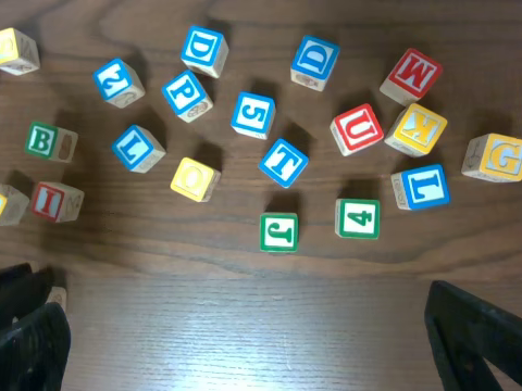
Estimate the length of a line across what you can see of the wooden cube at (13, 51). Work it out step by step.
Actual size ≈ 4.3 cm
Edges: (8, 28), (18, 75)
Size in pixels = √((18 - 8)² + (75 - 28)²) = 48 px
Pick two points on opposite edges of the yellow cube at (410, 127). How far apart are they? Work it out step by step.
Actual size ≈ 3.3 cm
Edges: (397, 120), (435, 142)
Size in pixels = √((435 - 397)² + (142 - 120)²) = 44 px
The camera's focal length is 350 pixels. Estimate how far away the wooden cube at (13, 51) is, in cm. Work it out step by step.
Depth = focal length × actual size / size in pixels = 350 × 4.3 / 48 = 31.4 cm
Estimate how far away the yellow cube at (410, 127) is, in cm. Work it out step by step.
Depth = focal length × actual size / size in pixels = 350 × 3.3 / 44 = 26.2 cm
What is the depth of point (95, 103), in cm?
34.5
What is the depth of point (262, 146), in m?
0.319
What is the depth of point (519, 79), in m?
0.287
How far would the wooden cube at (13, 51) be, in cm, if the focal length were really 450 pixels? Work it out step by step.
Depth = focal length × actual size / size in pixels = 450 × 4.3 / 48 = 40.3 cm
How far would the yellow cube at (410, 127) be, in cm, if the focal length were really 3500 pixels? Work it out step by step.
Depth = focal length × actual size / size in pixels = 3500 × 3.3 / 44 = 262.5 cm
